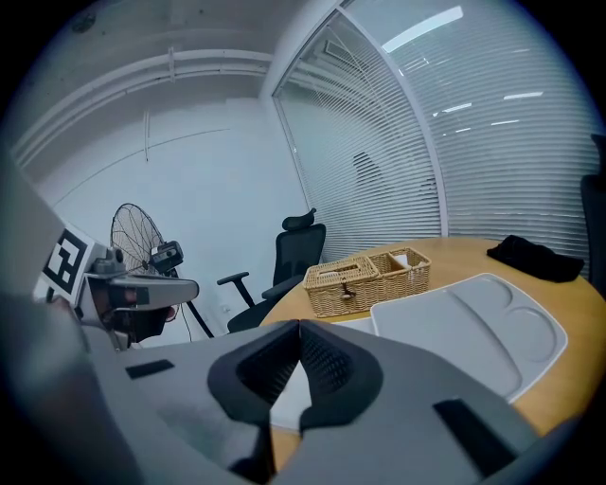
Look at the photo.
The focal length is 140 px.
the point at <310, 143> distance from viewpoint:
106 cm
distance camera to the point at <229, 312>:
126 cm
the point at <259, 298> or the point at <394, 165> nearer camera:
the point at <394, 165>
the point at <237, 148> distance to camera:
118 cm
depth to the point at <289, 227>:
121 cm
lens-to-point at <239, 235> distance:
125 cm
